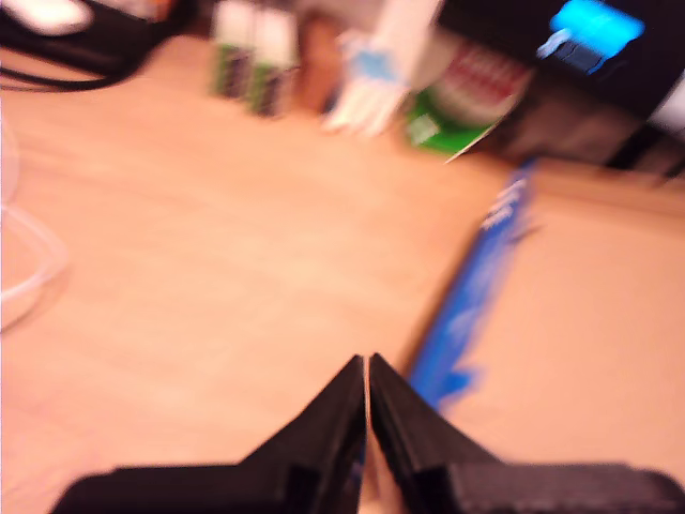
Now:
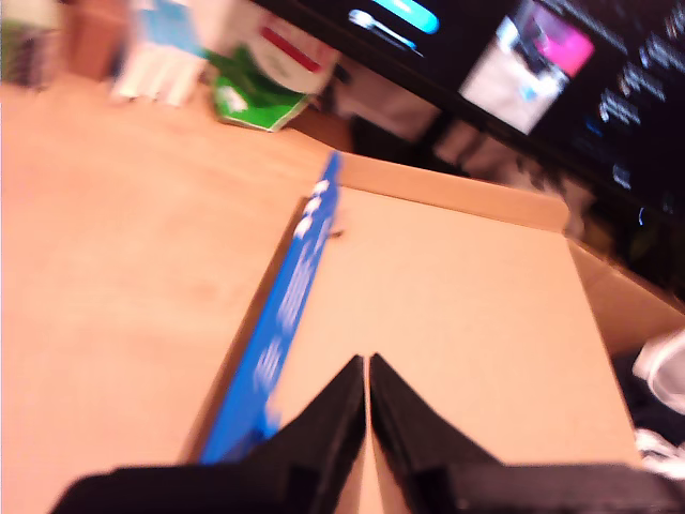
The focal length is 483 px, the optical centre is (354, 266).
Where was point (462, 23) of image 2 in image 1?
[669, 28]
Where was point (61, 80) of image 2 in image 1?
[292, 112]
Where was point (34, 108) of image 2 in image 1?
[273, 133]
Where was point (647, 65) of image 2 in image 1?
out of view
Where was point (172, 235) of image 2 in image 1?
[376, 232]
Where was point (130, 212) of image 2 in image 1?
[342, 212]
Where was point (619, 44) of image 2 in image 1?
out of view
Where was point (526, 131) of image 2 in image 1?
out of view
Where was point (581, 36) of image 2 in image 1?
out of view
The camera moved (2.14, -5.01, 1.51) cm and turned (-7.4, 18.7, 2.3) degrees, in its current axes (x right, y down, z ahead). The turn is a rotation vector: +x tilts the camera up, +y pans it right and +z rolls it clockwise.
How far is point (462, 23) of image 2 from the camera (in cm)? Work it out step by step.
Same point in image 1: (669, 28)
Lens distortion: small
With the camera's turn undone = (669, 28) rotated by (7.4, -18.7, -2.3) degrees = (482, -24)
Disparity in y = -24 - 23 = -47 px
Pixels from centre = -24 - 266 = -290 px
Depth = (focal length * move down - pixels from centre * move ahead) / disparity = (483 * (-5.01) - (-290) * 1.51) / (-47) = (-2419.83 - (-437.9)) / (-47) = -1981.93 / (-47) = 42.2 cm
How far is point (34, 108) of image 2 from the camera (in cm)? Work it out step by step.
Same point in image 1: (273, 133)
Lens distortion: small
With the camera's turn undone = (273, 133) rotated by (7.4, -18.7, -2.3) degrees = (78, 48)
Disparity in y = 48 - 108 = -60 px
Pixels from centre = 48 - 266 = -218 px
Depth = (focal length * move down - pixels from centre * move ahead) / disparity = (483 * (-5.01) - (-218) * 1.51) / (-60) = (-2419.83 - (-329.18)) / (-60) = -2090.65 / (-60) = 34.8 cm
